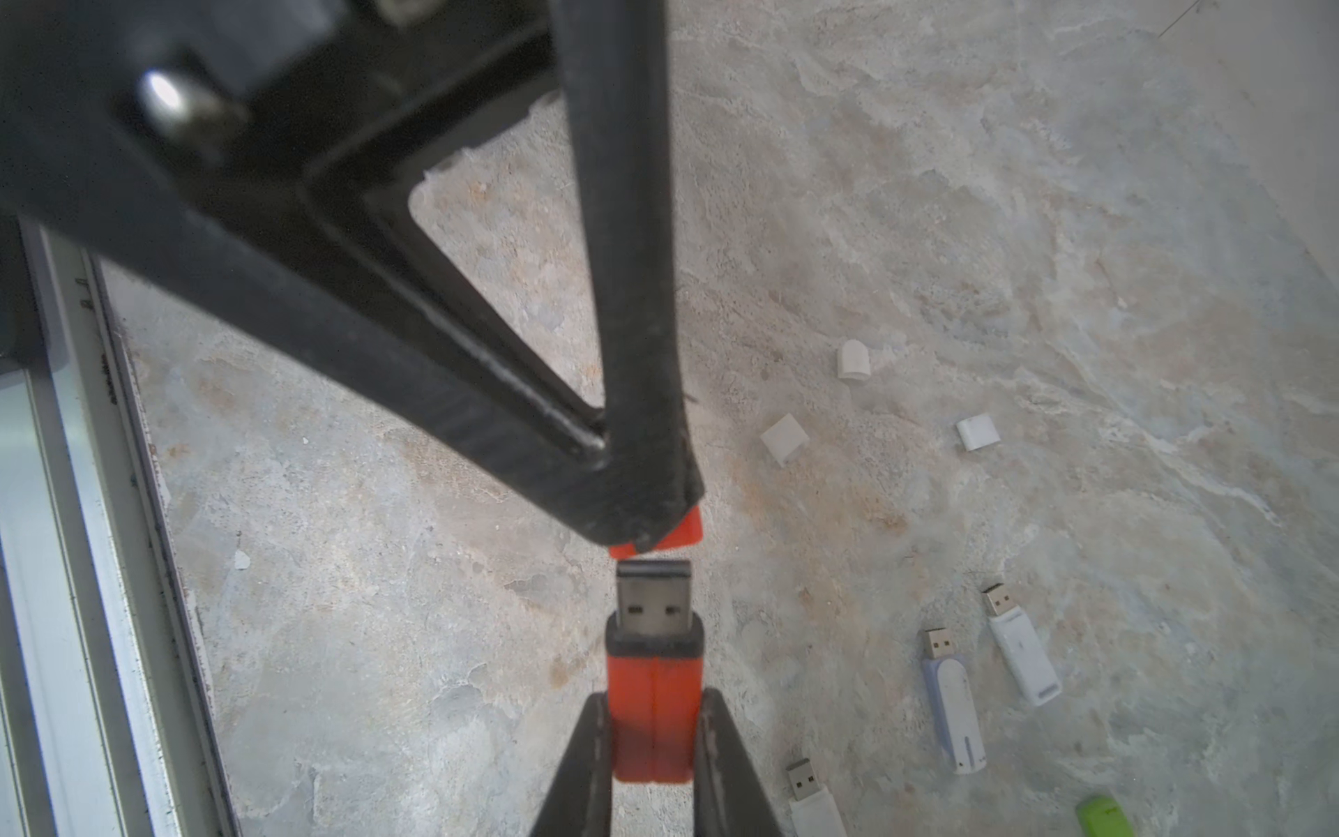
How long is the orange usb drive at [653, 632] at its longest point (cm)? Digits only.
4.0
